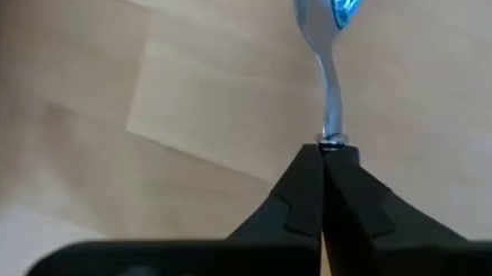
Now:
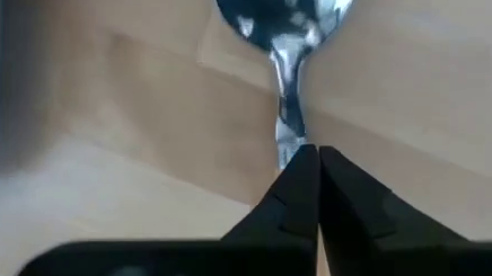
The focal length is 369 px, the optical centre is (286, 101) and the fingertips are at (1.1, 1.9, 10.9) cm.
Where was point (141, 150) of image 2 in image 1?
[79, 214]
